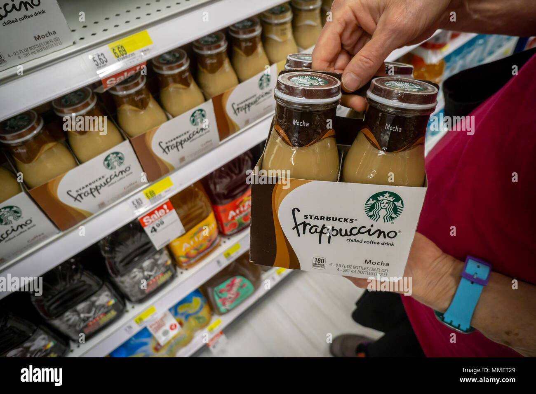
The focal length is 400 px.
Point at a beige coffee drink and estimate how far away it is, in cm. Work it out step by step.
Pixel: (304, 127)
Edges: (302, 178), (307, 73)
Apparent size = √((307 - 302)² + (178 - 73)²) = 105 px
Physical size ≈ 8.2 cm
Depth = focal length · physical size / apparent size = 400 · 8.2 / 105 = 31.2 cm
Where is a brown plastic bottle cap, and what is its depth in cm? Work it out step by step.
Pixel: (403, 92)
Edges: (369, 88), (437, 97)
Apparent size = √((437 - 369)² + (97 - 88)²) = 69 px
Physical size ≈ 5.0 cm
Depth = focal length · physical size / apparent size = 400 · 5.0 / 69 = 29.0 cm
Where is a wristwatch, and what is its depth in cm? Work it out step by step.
Pixel: (466, 295)
Edges: (453, 329), (481, 260)
Apparent size = √((481 - 453)² + (329 - 260)²) = 74 px
Physical size ≈ 6.6 cm
Depth = focal length · physical size / apparent size = 400 · 6.6 / 74 = 35.7 cm
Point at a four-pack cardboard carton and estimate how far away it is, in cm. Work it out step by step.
Pixel: (333, 226)
Edges: (251, 217), (414, 232)
Apparent size = √((414 - 251)² + (232 - 217)²) = 164 px
Physical size ≈ 13.3 cm
Depth = focal length · physical size / apparent size = 400 · 13.3 / 164 = 32.4 cm
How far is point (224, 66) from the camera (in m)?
0.485
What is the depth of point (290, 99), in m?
0.290
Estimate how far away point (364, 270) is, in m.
0.348
